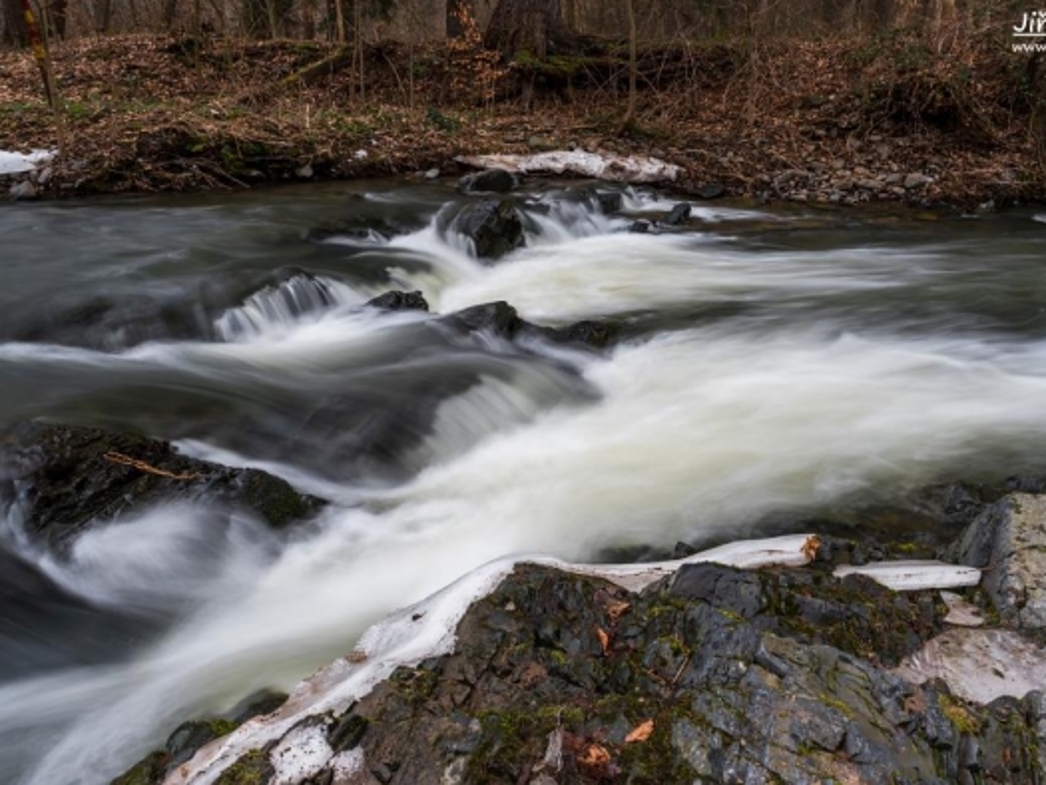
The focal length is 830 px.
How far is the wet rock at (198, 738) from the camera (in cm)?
256.2
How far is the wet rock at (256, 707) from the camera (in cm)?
290.0
